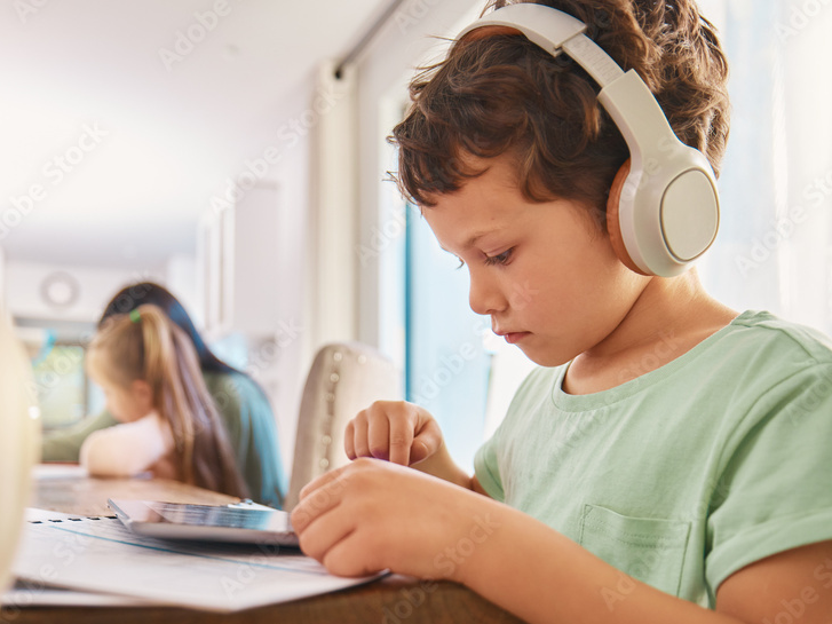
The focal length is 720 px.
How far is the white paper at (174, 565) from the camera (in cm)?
35.5
